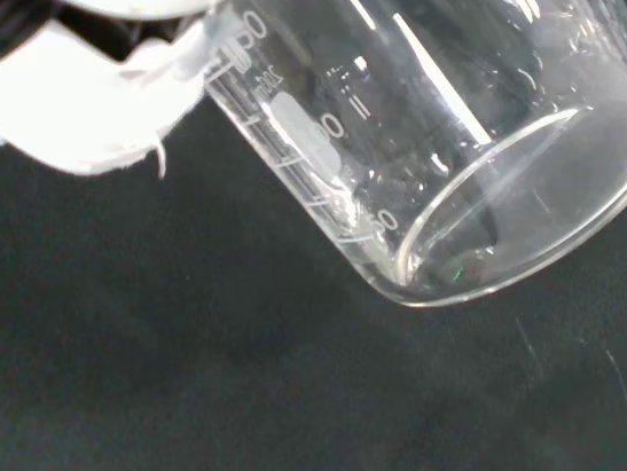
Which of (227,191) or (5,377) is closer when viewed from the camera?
(5,377)

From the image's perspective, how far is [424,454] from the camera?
253 mm

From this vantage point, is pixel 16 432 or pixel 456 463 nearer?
pixel 16 432

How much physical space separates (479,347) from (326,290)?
0.063 metres

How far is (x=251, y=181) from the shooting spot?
0.255 m

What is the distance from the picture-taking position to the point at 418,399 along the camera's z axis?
0.840ft

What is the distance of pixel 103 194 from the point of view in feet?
0.802

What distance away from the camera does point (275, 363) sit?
0.247 meters

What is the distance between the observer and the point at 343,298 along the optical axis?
256 millimetres

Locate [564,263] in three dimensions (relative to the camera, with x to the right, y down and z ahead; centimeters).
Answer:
(9.9, 1.1, 27.5)

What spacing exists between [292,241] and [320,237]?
0.010 metres

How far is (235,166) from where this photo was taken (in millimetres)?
255

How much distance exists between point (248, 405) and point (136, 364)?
40mm

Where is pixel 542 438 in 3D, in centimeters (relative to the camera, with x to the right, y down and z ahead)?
(8.7, 7.7, 26.3)

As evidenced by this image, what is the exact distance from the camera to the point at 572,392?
26.8 centimetres

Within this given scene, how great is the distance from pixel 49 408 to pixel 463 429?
0.144 m

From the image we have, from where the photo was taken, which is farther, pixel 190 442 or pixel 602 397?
pixel 602 397
